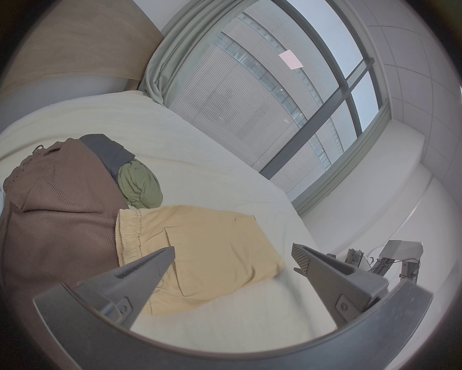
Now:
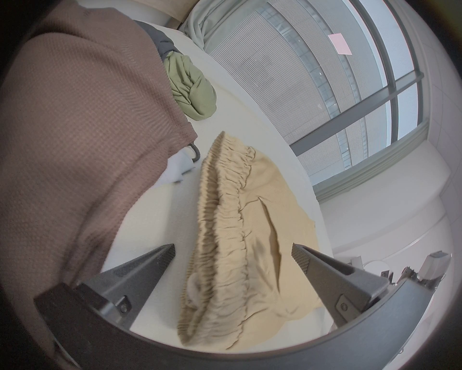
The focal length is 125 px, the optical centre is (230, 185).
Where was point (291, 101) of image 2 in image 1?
[257, 125]
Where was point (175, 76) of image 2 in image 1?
[128, 188]
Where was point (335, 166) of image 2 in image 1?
[316, 170]
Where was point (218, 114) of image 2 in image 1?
[169, 194]
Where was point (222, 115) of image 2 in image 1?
[173, 192]
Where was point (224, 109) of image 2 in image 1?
[175, 184]
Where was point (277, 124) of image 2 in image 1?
[249, 149]
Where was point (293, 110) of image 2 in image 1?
[260, 133]
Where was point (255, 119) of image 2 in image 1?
[215, 168]
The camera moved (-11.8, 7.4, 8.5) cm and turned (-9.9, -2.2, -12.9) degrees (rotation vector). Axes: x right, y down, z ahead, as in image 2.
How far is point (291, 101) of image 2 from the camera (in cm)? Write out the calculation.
Match in image 1: (257, 125)
Lens distortion: too large to triangulate
Depth: about 99.6 cm
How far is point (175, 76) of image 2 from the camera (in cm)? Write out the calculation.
Match in image 1: (128, 188)
Lens distortion: too large to triangulate
Depth: about 12.8 cm
